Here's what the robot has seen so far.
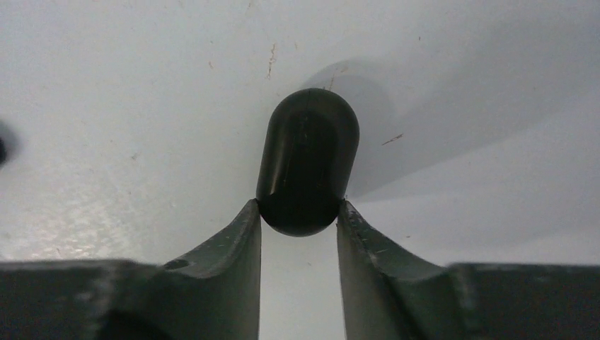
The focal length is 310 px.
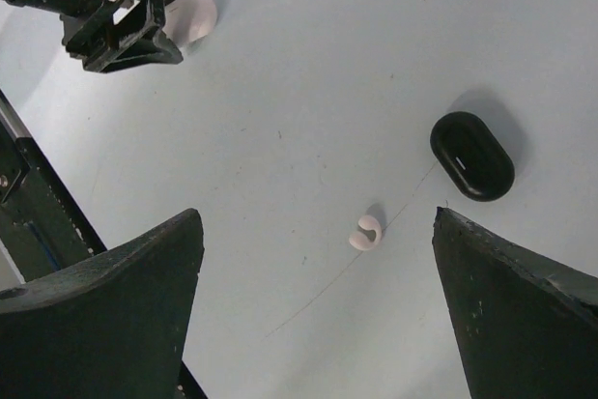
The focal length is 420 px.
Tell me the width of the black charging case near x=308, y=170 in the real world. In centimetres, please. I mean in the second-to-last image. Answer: Roughly 3.8 centimeters.
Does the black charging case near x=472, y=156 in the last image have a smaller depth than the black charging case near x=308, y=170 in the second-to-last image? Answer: Nope.
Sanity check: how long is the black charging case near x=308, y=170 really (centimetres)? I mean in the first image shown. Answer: Roughly 6.4 centimeters.
